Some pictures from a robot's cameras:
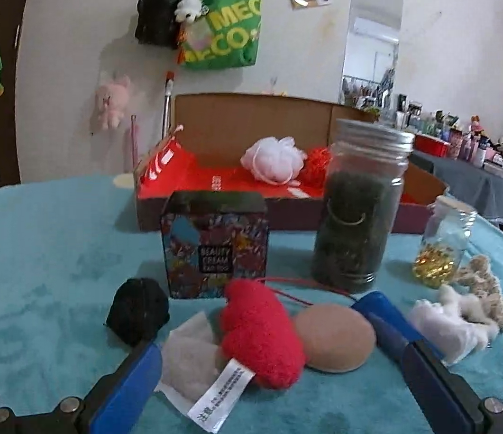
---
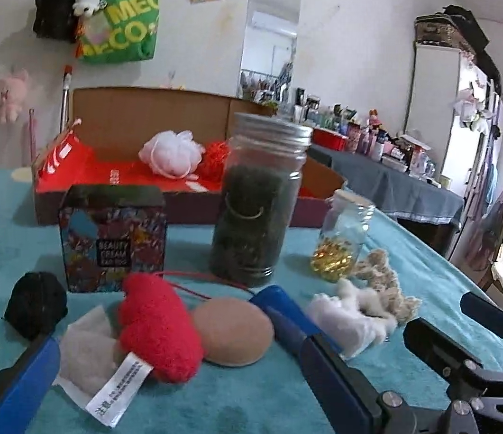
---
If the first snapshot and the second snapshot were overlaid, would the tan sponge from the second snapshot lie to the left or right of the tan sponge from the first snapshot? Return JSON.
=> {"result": "left"}
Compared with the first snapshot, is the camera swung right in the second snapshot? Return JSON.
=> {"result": "yes"}
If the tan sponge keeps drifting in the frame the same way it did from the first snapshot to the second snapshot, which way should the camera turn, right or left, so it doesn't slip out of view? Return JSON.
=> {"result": "left"}
